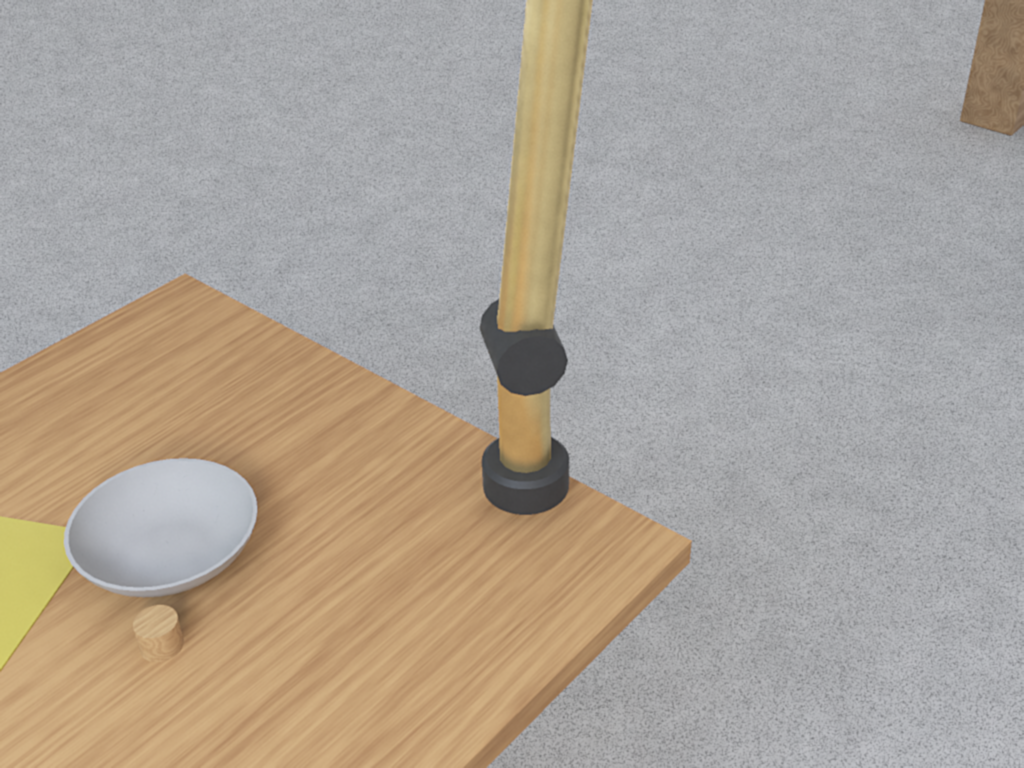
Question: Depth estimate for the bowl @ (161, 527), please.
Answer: 0.98 metres.

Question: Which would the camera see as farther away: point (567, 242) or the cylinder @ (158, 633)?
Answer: Point (567, 242).

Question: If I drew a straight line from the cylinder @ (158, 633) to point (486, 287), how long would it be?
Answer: 1.64 metres.

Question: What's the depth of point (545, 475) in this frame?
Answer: 0.97 metres.

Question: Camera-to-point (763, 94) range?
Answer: 3.11 metres.

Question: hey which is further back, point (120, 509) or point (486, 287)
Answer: Point (486, 287).

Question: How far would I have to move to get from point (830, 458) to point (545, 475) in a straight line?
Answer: 1.18 metres.

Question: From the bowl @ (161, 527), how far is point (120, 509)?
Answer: 0.03 metres.

